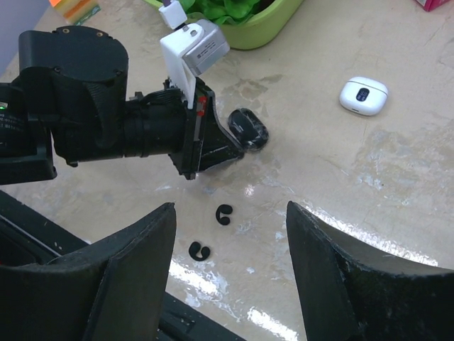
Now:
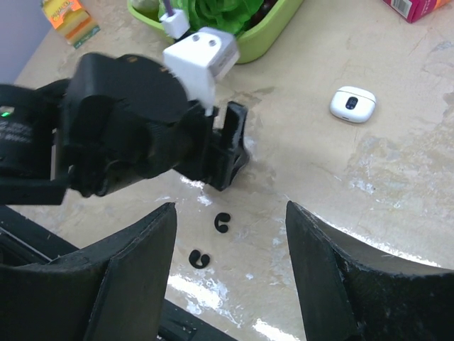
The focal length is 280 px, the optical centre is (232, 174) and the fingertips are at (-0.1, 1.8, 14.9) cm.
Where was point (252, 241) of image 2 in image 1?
[254, 234]
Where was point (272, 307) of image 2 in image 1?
[273, 302]
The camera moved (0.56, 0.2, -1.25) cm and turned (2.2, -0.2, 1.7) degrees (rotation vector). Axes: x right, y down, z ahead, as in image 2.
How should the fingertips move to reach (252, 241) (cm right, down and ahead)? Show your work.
Match in image 1: (254, 234)
Lens distortion: small
Without the rotation = (254, 234) rotated by (-2.2, 0.2, -1.7) degrees = (257, 245)
Parallax in x = 257 - 252 = 5 px, too small to triangulate
Depth ≈ 35.7 cm
Right of the camera = (x - centre x) × depth / focal length = (252 - 232) × 35.7 / 280 = 2.5 cm
Down from the camera = (y - centre y) × depth / focal length = (241 - 174) × 35.7 / 280 = 8.5 cm
Offset = (right, down, depth) - fingertips = (2.5, 8.5, 35.7) - (-0.1, 1.8, 14.9) = (2.6, 6.7, 20.8) cm
Between the fingers? no
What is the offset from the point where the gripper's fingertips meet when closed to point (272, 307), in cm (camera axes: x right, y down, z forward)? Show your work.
Match in image 1: (273, 302)
Lens distortion: small
Without the rotation = (273, 302) rotated by (-2.2, 0.2, -1.7) degrees = (279, 314)
Parallax in x = 279 - 272 = 7 px, too small to triangulate
Depth ≈ 32.5 cm
Right of the camera = (x - centre x) × depth / focal length = (272 - 232) × 32.5 / 280 = 4.6 cm
Down from the camera = (y - centre y) × depth / focal length = (307 - 174) × 32.5 / 280 = 15.4 cm
Offset = (right, down, depth) - fingertips = (4.6, 15.4, 32.5) - (-0.1, 1.8, 14.9) = (4.7, 13.6, 17.6) cm
Between the fingers? no
